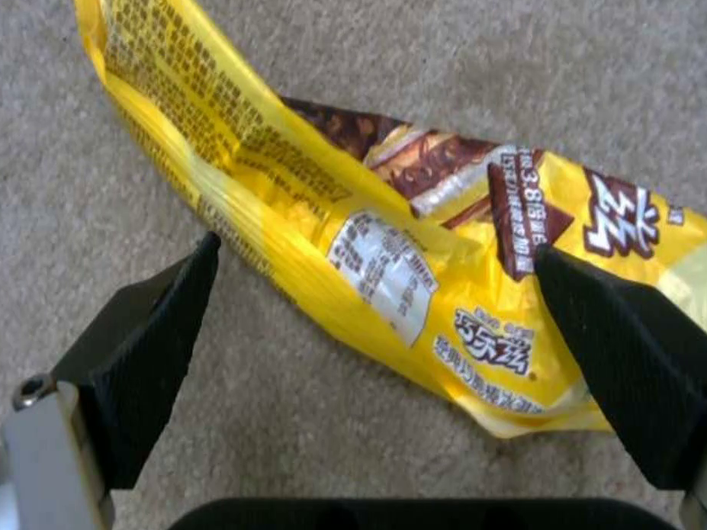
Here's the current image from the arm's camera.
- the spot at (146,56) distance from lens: 0.103m
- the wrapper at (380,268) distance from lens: 0.110m
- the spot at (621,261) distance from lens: 0.113m
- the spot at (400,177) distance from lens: 0.118m
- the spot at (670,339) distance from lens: 0.077m
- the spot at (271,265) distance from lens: 0.117m
